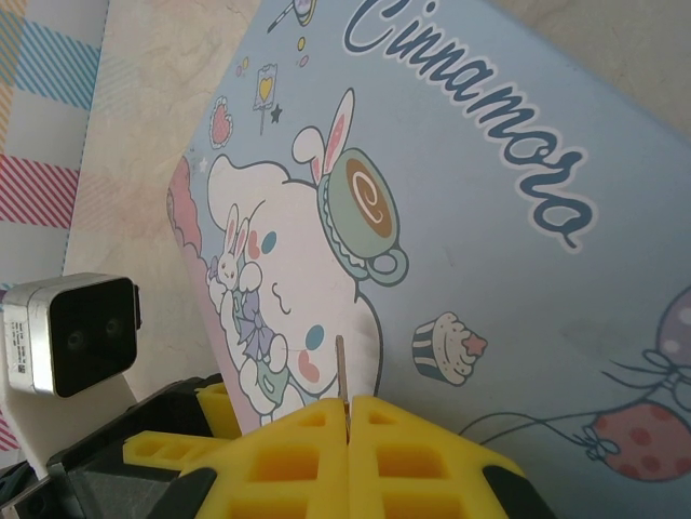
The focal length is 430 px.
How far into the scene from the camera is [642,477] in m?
0.076

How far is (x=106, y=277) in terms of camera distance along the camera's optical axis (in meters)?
0.179

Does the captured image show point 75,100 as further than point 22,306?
Yes

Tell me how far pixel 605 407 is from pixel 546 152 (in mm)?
51

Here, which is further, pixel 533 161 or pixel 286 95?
pixel 286 95

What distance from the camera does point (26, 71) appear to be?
1.801ft

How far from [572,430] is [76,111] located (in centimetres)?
70.6

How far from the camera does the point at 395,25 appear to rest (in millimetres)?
114

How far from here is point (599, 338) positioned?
8.0 centimetres

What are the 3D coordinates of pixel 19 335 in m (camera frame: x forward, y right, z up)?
(0.150, -0.114, -0.027)

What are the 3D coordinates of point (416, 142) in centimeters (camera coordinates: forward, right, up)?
(10.5, 1.9, 2.9)

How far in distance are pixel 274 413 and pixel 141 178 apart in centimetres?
34.7

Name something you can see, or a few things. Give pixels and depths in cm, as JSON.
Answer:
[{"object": "thin dark key", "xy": [342, 368], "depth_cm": 10.9}]

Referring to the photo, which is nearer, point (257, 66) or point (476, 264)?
point (476, 264)

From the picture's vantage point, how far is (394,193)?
0.107 metres

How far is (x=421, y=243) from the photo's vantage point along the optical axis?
0.102 metres

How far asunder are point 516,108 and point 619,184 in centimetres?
2.7

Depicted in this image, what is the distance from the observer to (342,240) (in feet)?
0.383
